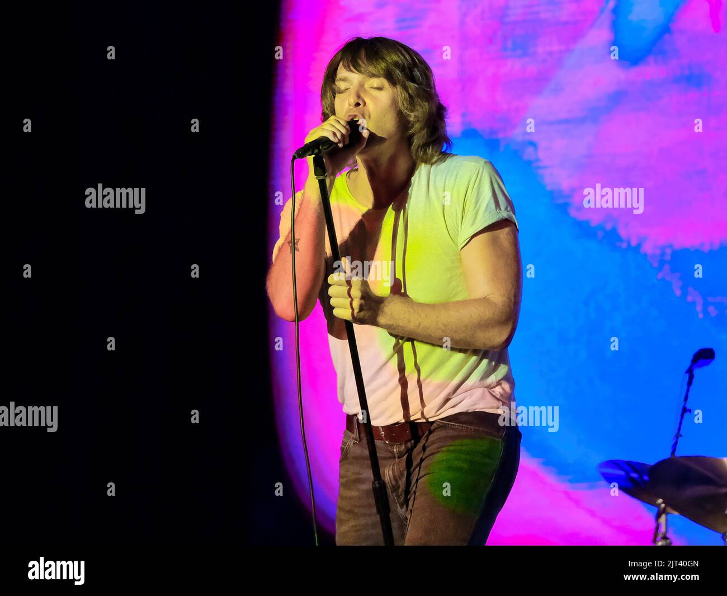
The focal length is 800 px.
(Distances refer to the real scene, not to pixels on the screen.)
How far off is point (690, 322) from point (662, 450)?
433mm

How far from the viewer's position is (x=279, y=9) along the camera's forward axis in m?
2.76

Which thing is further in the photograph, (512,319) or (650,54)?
(650,54)

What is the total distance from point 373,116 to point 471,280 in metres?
0.59

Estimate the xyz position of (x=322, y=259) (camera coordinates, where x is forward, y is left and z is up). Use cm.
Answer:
(232, 12, 11)

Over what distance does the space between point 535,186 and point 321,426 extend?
42.8 inches

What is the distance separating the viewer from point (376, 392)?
90.0 inches

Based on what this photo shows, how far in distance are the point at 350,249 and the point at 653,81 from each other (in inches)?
46.9

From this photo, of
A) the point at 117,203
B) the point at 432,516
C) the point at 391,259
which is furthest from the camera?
the point at 117,203

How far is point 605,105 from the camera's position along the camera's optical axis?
2670 mm

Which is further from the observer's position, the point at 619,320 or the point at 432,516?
the point at 619,320

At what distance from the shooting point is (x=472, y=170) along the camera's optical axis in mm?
2246

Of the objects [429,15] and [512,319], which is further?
[429,15]

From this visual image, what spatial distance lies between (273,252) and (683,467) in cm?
152

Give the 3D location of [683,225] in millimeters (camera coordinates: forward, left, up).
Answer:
(2680, -1070, 243)

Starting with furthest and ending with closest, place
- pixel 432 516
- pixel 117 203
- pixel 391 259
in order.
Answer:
pixel 117 203 → pixel 391 259 → pixel 432 516

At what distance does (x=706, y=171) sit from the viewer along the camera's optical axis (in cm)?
269

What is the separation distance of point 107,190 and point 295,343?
0.84 m

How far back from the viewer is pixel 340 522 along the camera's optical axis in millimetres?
2295

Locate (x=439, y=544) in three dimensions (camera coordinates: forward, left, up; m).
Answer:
(1.97, -0.19, -0.61)

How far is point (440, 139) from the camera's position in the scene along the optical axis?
7.96ft

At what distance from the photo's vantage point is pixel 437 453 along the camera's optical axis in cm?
206

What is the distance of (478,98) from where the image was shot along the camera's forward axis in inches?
106
